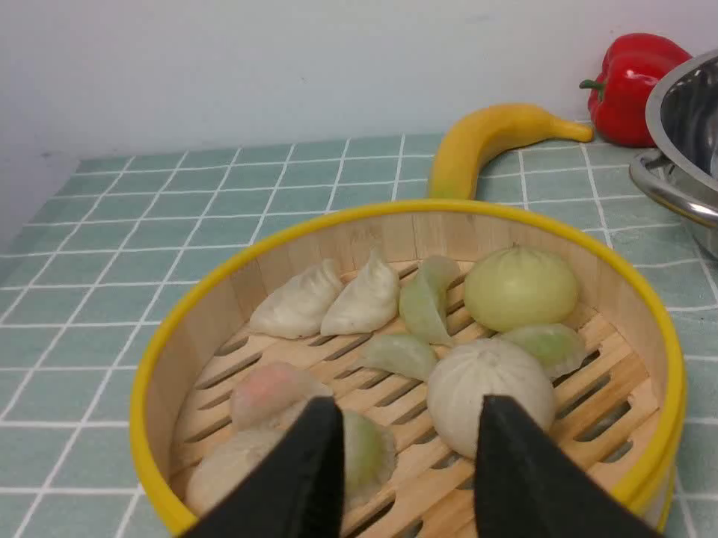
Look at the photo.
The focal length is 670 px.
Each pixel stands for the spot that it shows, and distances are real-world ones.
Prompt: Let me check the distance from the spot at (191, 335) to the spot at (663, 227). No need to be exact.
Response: 28 cm

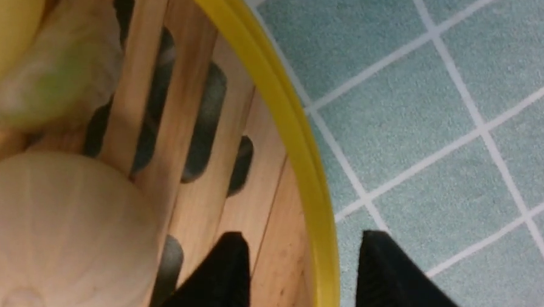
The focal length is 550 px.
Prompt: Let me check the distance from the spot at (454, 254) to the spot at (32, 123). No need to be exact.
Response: 15 cm

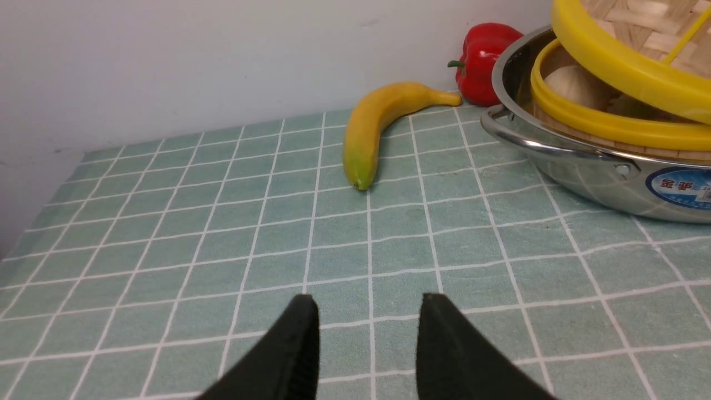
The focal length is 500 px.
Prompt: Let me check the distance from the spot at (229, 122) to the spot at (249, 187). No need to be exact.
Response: 14 cm

